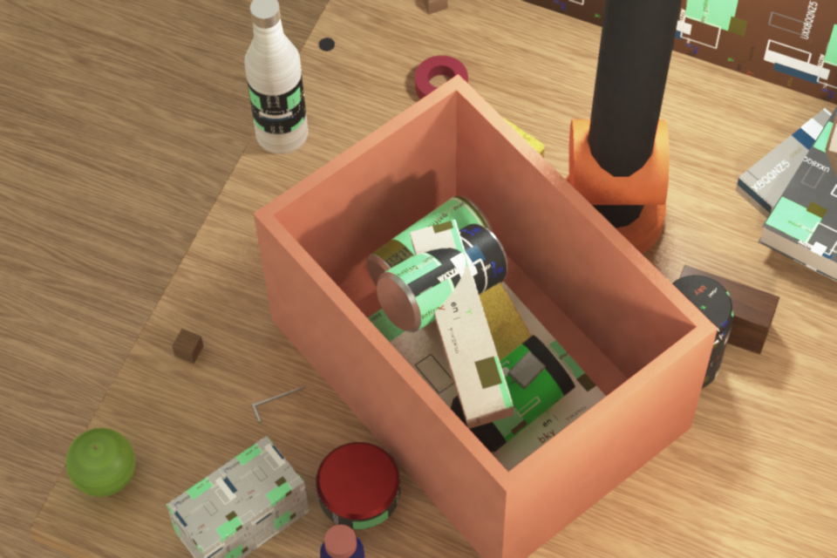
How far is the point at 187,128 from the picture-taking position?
10.572 ft

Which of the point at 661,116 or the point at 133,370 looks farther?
the point at 661,116

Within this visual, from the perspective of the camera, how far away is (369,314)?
2.023 metres

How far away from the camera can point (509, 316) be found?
195.1 cm

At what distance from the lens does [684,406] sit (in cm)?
188.1

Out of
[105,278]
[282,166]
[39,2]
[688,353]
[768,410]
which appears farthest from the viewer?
[39,2]

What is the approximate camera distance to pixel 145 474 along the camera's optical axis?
193.7 cm

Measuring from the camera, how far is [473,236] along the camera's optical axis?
1.861 m

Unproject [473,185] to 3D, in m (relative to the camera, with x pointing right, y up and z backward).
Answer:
(0.059, 0.101, -2.016)

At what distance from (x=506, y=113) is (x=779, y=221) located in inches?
13.63

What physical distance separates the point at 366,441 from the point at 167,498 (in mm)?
212

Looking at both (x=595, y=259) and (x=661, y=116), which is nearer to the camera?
(x=595, y=259)

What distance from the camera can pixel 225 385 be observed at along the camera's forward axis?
6.517 ft

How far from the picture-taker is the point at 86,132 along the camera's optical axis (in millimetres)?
3221

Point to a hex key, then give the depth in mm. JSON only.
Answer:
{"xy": [273, 398], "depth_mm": 1975}

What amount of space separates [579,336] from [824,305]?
0.268 meters

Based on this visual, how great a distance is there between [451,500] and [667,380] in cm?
25.0

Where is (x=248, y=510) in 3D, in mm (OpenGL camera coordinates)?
(-165, -226, -1833)
